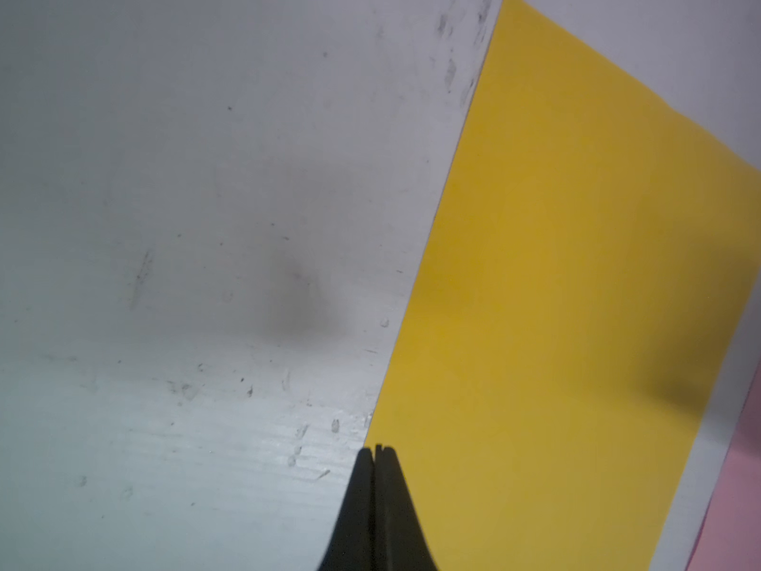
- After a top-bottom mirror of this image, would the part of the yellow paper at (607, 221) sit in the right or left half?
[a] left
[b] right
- [b] right
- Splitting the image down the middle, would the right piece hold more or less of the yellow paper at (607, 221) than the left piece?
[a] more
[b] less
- [a] more
